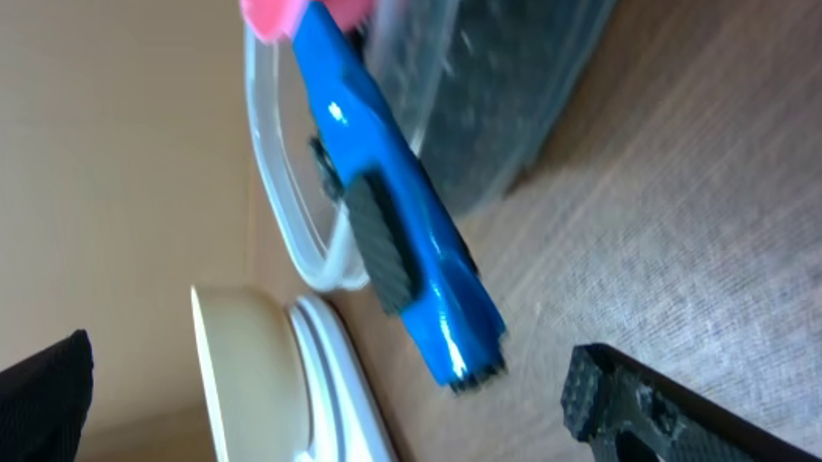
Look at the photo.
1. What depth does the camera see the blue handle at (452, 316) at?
Approx. 6.4 centimetres
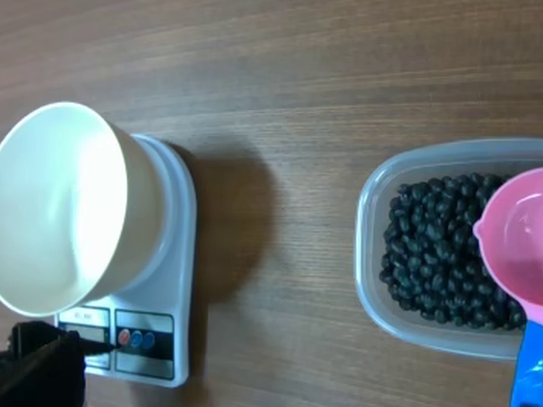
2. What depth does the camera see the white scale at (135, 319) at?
Approx. 43.2 centimetres
